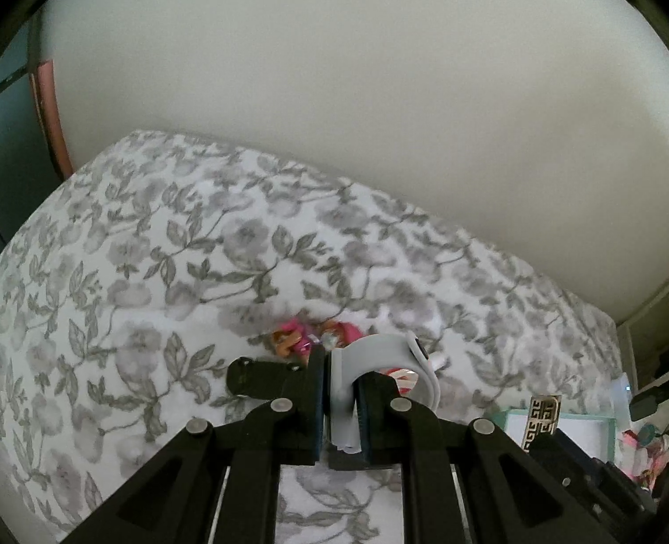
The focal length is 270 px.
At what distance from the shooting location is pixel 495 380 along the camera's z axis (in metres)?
0.264

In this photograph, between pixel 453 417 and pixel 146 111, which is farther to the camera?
pixel 146 111

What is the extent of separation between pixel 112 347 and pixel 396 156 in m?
0.478

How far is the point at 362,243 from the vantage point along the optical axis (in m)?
0.356

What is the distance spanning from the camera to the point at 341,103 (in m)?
0.383

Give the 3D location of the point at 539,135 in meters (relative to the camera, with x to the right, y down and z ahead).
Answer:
(0.317, -0.216, 0.295)

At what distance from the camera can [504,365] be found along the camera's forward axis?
0.279 metres

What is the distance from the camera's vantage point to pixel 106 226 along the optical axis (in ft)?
0.996

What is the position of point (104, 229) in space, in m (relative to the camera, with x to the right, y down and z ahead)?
(-0.346, -0.068, 0.299)

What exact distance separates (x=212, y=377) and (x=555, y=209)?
0.565 meters

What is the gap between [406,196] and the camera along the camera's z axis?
1.481 ft

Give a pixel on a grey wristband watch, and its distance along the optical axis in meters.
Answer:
(383, 359), 0.097 meters

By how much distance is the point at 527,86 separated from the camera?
9.92 inches

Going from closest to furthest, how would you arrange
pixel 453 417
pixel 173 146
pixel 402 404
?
pixel 402 404
pixel 453 417
pixel 173 146

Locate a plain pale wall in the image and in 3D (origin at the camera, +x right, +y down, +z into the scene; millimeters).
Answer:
(337, 89), at (4, -293, 368)

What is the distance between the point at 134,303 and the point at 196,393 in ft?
0.436

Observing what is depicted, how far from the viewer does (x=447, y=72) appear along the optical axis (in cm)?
29.3

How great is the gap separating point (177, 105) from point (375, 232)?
1.700 feet

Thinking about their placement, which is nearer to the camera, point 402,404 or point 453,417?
point 402,404

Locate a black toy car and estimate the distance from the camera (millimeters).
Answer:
[260, 375], 213 millimeters
